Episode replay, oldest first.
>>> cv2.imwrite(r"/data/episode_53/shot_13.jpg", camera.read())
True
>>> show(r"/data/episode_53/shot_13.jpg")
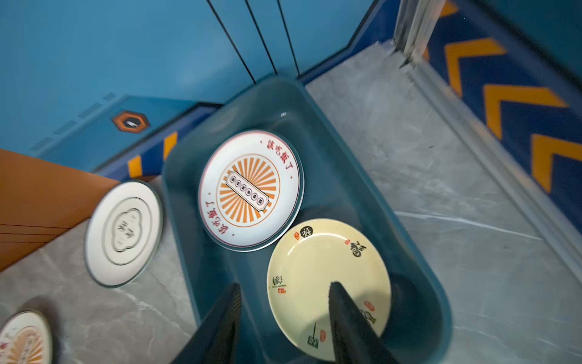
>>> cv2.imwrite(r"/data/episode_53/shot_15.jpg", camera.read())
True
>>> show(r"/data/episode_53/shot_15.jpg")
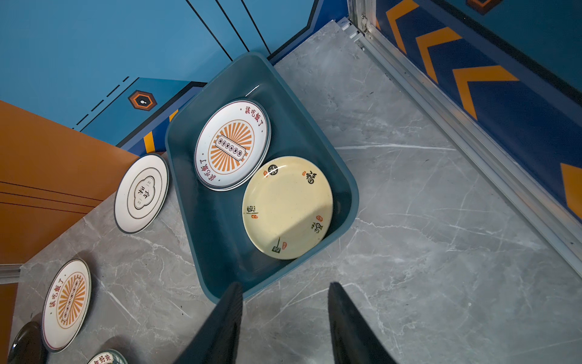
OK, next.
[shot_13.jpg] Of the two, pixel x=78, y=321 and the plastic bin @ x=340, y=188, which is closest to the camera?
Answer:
I'd say the plastic bin @ x=340, y=188.
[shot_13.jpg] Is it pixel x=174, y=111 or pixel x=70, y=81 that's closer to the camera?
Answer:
Pixel x=70, y=81, I think.
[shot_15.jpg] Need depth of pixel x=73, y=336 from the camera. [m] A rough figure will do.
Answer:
0.44 m, roughly.
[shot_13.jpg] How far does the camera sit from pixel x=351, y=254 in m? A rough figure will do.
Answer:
0.27 m from the camera.
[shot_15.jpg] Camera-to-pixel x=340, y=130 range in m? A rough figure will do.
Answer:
Its depth is about 0.34 m.
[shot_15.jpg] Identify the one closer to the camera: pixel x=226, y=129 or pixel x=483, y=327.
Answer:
Closer: pixel x=483, y=327
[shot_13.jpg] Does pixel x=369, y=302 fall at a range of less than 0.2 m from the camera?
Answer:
nope
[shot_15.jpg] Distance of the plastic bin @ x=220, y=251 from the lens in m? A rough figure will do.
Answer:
It's 0.34 m away.
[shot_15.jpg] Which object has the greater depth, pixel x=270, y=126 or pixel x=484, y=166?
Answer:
It would be pixel x=270, y=126.
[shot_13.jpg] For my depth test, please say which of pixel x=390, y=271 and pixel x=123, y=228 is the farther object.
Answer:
The more distant is pixel x=123, y=228.
